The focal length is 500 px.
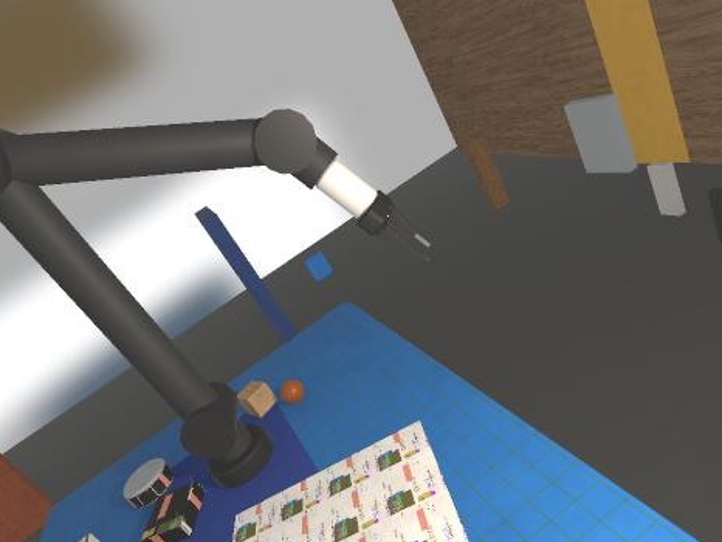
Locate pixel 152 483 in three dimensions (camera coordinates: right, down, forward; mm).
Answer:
(-356, 361, 815)

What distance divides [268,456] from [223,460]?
0.069 metres

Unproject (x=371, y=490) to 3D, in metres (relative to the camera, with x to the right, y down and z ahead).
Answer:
(0.011, 0.272, 0.608)

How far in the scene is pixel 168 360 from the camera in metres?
0.690

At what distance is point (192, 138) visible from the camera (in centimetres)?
63.9

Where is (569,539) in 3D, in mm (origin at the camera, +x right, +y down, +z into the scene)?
(186, 241, 446)

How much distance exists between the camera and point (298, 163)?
67.1 cm

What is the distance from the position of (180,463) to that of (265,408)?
0.190 m

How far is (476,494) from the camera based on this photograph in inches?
20.98

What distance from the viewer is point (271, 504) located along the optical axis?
2.208ft

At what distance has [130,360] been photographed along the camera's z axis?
0.678 metres

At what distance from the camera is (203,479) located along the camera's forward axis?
2.651 ft

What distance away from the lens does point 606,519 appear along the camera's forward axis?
0.446 meters

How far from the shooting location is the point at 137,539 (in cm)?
75.6
